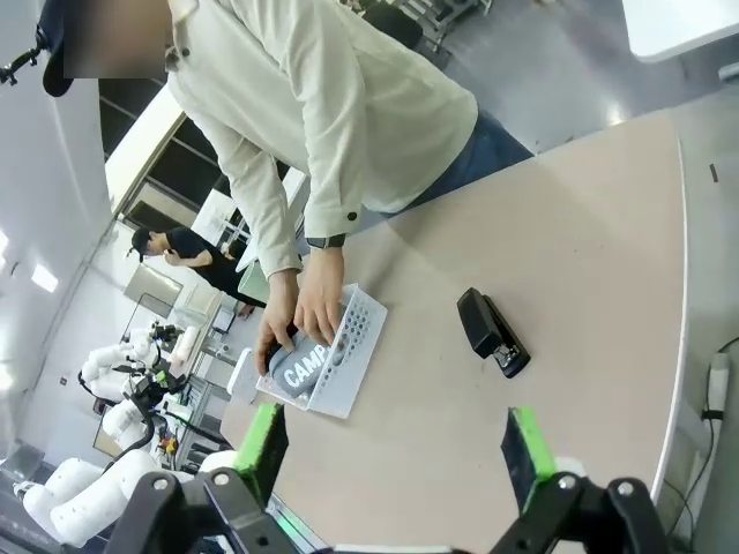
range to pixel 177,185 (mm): 6252
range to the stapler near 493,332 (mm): 395
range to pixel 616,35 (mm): 1674
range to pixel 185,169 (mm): 6168
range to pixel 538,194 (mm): 505
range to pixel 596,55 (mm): 1752
